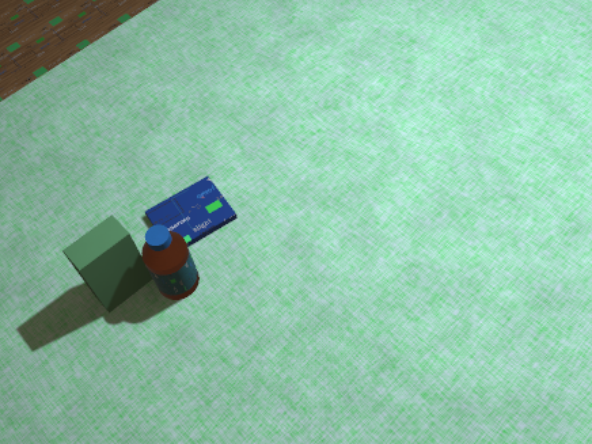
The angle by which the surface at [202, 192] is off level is 0°.
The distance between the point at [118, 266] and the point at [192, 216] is 6 inches.
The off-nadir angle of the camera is 32°.
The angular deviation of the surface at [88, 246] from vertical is 90°.
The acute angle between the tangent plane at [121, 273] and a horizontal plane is 90°.
